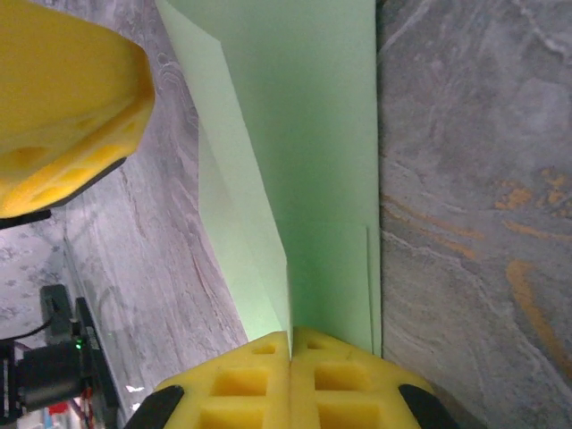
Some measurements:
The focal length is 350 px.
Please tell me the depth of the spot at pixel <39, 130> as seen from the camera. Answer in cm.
The spot at pixel <39, 130> has a depth from the camera of 6.8 cm.

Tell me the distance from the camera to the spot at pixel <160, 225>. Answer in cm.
The camera sees the spot at pixel <160, 225> at a depth of 19.9 cm.

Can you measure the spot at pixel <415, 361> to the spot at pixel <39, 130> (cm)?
The spot at pixel <39, 130> lies at a distance from the spot at pixel <415, 361> of about 9.0 cm.

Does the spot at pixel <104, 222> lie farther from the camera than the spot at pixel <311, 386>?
yes

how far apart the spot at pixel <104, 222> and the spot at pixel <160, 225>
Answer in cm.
A straight line from the spot at pixel <104, 222> to the spot at pixel <160, 225> would be 16.3 cm long.

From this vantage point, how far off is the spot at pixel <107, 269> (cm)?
The photo places the spot at pixel <107, 269> at a depth of 32.6 cm.

